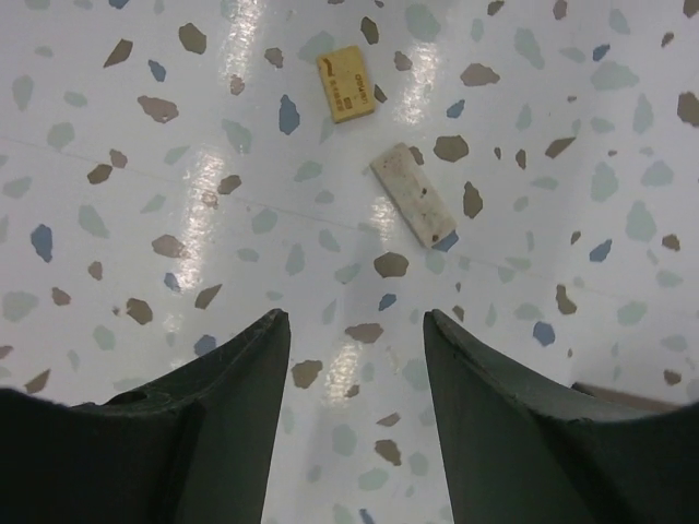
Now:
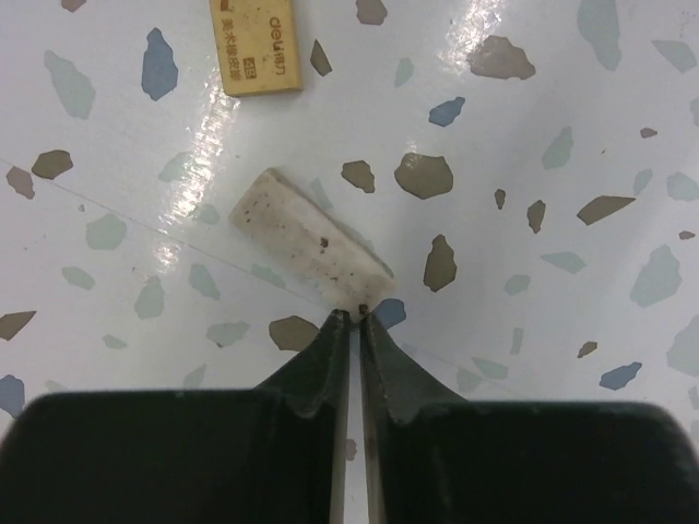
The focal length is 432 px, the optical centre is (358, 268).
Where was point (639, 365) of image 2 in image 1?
[610, 241]
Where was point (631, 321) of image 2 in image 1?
[597, 213]
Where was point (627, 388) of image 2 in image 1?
[608, 258]
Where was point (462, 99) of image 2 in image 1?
[463, 101]
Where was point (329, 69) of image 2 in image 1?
[385, 98]
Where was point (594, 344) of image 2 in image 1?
[578, 232]
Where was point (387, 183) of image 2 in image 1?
[430, 157]
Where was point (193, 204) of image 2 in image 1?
[317, 193]
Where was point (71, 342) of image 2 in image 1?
[246, 301]
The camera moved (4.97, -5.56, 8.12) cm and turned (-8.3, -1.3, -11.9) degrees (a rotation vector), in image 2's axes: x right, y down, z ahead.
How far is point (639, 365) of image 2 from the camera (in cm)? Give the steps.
Match in image 1: (610, 241)
Lens distortion: small
With the camera's turn undone = (610, 241) rotated by (8.3, 1.3, 11.9) degrees = (633, 232)
Shift in y = 232 - 365 = -133 px
Pixels from centre = 232 - 268 = -36 px
Depth = (focal length * move down - pixels from centre * move ahead) / shift = (432 * (-5.56) - (-36) * 8.12) / (-133) = (-2401.92 - (-292.32)) / (-133) = -2109.6 / (-133) = 15.9 cm
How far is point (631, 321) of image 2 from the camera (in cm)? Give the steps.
Match in image 1: (597, 213)
Lens distortion: small
With the camera's turn undone = (597, 213) rotated by (8.3, 1.3, 11.9) degrees = (628, 201)
Shift in y = 201 - 321 = -120 px
Pixels from centre = 201 - 268 = -67 px
Depth = (focal length * move down - pixels from centre * move ahead) / shift = (432 * (-5.56) - (-67) * 8.12) / (-120) = (-2401.92 - (-544.04)) / (-120) = -1857.88 / (-120) = 15.5 cm
